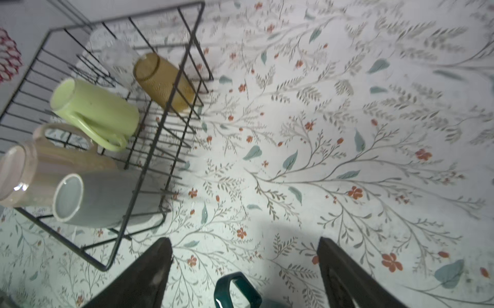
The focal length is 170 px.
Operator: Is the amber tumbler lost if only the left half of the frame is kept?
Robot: no
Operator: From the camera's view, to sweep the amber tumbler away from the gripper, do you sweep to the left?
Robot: yes
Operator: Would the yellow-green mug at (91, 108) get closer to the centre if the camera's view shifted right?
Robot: no
